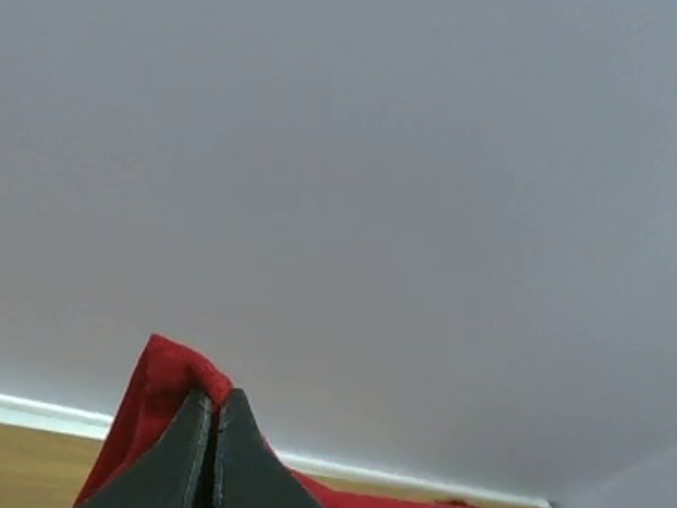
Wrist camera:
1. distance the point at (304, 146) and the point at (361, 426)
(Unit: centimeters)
Just about 41.5 centimetres.
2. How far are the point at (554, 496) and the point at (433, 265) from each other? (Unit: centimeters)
The distance is about 60.2 centimetres.
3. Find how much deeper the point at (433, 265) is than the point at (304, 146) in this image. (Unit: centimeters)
It's 12.0 centimetres farther away.
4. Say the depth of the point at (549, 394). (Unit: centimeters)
85.2 centimetres from the camera.
